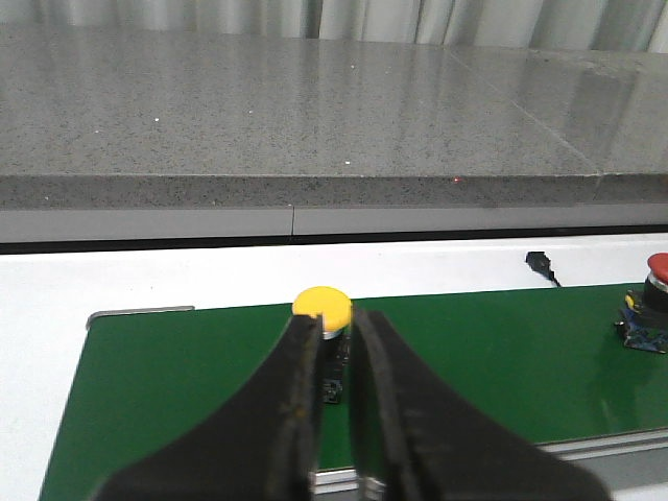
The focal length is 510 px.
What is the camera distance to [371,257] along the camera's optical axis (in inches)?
24.22

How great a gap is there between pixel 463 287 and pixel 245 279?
0.800 ft

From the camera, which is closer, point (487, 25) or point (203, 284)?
point (203, 284)

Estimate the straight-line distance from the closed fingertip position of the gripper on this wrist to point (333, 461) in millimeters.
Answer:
224

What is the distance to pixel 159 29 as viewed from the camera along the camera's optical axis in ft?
3.441

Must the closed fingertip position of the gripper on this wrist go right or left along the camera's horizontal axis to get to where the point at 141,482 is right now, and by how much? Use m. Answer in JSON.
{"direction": "left", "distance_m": 0.019}

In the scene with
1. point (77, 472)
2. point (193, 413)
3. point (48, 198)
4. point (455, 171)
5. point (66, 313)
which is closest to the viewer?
point (77, 472)

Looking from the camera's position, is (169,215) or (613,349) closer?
(613,349)

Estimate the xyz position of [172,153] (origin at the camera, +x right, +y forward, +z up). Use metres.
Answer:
(-0.184, 0.586, 0.086)

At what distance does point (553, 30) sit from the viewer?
122.2cm

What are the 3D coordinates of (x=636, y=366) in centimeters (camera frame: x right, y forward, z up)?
(23.0, 39.7, -10.5)

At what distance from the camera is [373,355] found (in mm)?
89

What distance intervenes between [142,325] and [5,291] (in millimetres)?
214

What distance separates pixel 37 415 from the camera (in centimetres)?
40.1

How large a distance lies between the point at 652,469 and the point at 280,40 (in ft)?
3.131

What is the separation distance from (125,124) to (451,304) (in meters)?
0.453

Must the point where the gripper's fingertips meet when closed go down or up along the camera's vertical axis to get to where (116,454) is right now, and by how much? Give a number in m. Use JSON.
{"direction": "down", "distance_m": 0.100}

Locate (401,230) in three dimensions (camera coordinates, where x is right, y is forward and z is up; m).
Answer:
(0.083, 0.644, -0.001)

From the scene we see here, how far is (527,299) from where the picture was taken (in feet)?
1.508

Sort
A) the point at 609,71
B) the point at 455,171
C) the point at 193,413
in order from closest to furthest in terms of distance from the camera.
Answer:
the point at 193,413 < the point at 455,171 < the point at 609,71

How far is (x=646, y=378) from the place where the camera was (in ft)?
1.275

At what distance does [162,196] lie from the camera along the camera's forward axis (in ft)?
1.829

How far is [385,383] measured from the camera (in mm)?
79

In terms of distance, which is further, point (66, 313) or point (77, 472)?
point (66, 313)

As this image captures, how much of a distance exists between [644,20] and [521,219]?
91.4 centimetres

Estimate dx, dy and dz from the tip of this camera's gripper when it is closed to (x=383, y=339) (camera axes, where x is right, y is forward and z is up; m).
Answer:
(0.009, -0.021, 0.013)

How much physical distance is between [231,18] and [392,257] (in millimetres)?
697
